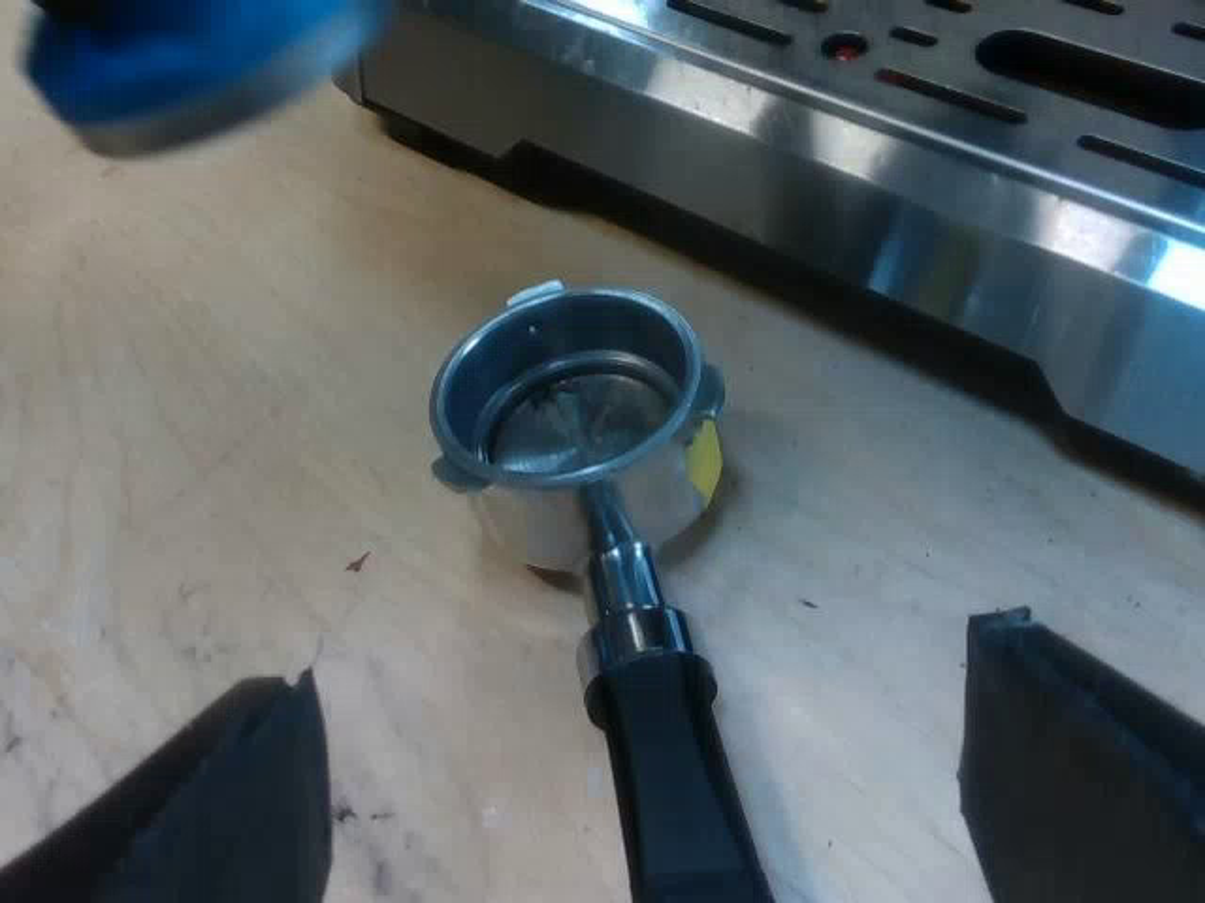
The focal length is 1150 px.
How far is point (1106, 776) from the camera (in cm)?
8.4
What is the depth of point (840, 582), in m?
0.250
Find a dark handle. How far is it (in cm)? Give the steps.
Pixel: (688, 841)
Opposite edges: (617, 800), (729, 774)
Size in the image = √((729 − 617)² + (800 − 774)²) = 115 px
Real size ≈ 2.0 cm
Distance = focal length × real size ÷ size in the image = 1150 × 2.0 ÷ 115 = 20.0 cm
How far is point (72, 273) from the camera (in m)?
0.344
